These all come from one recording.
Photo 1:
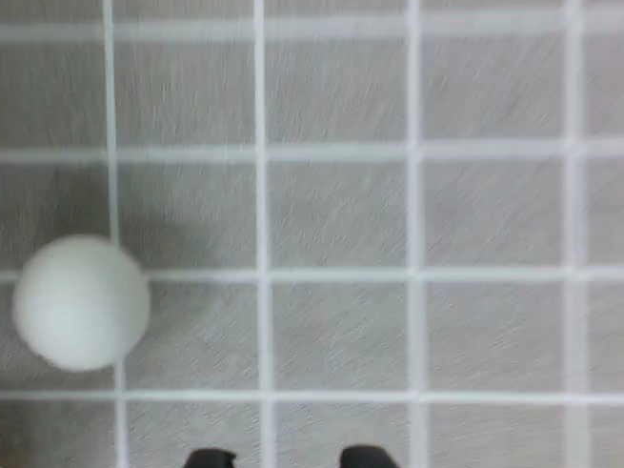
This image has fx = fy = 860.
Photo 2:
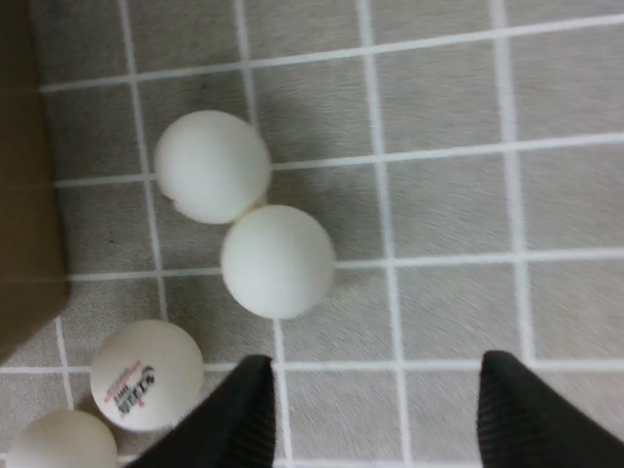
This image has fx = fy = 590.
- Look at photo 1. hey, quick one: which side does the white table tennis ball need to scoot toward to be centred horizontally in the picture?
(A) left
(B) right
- (B) right
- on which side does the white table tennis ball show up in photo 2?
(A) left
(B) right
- (A) left
